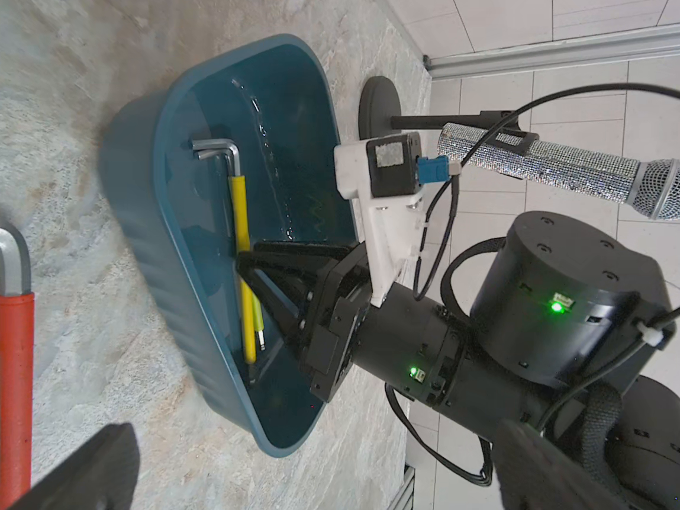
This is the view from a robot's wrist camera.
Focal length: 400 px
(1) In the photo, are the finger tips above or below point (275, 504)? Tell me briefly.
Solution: In the photo, the finger tips are above point (275, 504).
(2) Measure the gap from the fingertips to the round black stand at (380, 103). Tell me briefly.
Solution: 43.9 centimetres from the fingertips.
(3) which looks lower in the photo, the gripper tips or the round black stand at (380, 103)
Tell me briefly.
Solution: In the photo, the gripper tips appear lower than the round black stand at (380, 103).
